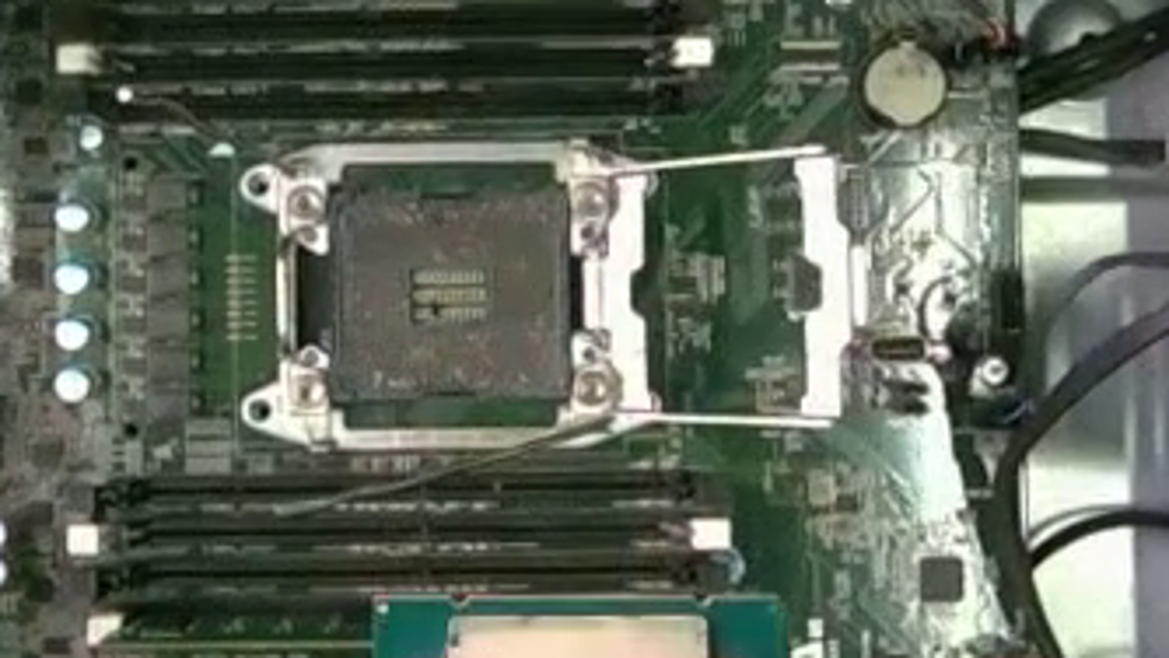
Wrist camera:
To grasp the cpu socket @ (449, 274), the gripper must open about 0.086 m.
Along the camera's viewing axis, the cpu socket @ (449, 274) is 0.344 m out.
